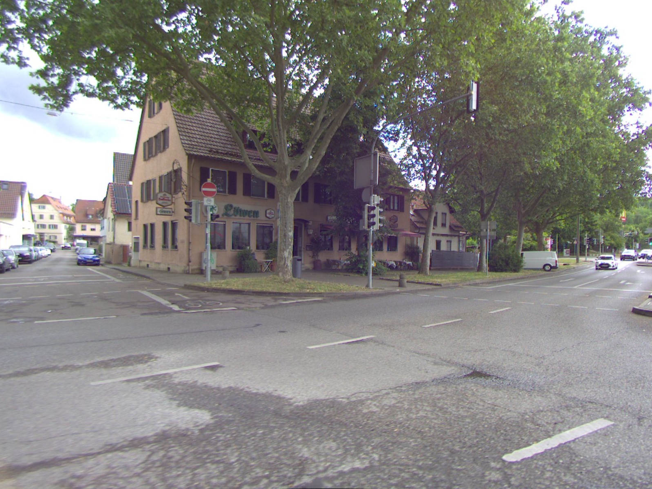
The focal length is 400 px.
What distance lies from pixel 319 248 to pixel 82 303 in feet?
61.8

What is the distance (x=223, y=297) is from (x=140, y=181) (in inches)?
810

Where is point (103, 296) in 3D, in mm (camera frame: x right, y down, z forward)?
(-6857, 1539, 12418)

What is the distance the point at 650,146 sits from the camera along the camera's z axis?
31385mm

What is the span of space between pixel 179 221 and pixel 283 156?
10.2 metres

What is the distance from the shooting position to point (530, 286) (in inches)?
684

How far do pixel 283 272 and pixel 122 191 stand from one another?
92.0ft

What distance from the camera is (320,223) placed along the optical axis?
28.6 metres

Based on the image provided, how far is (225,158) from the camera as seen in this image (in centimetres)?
2390

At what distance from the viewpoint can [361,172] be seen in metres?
16.7

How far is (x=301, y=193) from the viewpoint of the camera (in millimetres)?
27508

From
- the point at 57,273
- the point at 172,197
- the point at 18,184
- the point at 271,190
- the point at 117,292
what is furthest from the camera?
the point at 18,184

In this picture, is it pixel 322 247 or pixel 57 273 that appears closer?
pixel 57 273

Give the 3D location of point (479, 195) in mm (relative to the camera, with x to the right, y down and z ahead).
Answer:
(11408, -3477, 29812)

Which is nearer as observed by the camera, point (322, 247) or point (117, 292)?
point (117, 292)

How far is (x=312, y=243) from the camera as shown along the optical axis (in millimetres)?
27961

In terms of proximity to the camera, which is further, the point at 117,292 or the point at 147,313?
the point at 117,292

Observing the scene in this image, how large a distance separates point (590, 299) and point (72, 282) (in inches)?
738

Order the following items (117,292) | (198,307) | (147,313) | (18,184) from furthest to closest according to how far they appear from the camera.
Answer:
1. (18,184)
2. (117,292)
3. (198,307)
4. (147,313)

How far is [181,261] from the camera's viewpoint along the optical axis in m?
22.9

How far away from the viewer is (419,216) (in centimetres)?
3671

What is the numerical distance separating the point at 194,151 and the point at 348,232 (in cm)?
1072

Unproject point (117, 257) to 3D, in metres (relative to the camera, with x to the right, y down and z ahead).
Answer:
(-18.87, 1.15, 36.45)
